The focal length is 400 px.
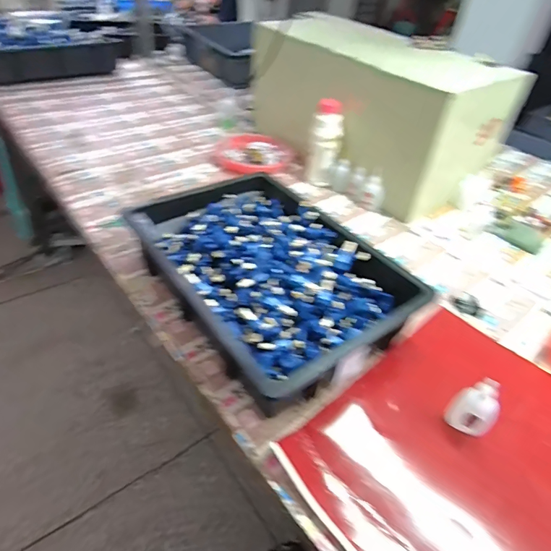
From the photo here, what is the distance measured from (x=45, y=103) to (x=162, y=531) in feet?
4.195

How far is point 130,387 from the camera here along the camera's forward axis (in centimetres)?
129.7

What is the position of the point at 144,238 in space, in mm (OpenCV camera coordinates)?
(-236, -67, 724)

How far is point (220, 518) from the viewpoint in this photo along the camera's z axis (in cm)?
103.5

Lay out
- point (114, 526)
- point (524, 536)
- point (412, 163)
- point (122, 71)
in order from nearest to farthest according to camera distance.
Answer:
point (524, 536), point (412, 163), point (114, 526), point (122, 71)

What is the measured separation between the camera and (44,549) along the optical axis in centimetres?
96.2

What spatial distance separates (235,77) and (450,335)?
3.988ft

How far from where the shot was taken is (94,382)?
4.258 feet

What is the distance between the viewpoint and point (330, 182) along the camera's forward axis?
95.8 cm

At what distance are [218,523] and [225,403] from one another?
0.693 meters

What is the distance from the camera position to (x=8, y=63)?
131.5 centimetres

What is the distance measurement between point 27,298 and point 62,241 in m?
0.285

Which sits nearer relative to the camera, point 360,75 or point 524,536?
point 524,536

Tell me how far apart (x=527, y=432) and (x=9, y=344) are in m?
1.559

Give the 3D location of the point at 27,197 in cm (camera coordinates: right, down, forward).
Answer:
(-105.7, -33.1, 171.6)

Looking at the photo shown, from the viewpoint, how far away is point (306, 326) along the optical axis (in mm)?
560

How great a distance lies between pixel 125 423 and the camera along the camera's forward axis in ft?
3.972

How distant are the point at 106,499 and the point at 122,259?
0.704m

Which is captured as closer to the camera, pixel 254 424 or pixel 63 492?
pixel 254 424

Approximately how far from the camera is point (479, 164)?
937 millimetres

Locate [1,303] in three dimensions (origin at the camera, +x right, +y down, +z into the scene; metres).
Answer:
(-1.074, 0.109, 1.579)

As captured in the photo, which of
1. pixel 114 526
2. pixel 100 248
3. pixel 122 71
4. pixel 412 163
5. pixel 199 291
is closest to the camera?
pixel 199 291

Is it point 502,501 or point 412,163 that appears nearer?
point 502,501
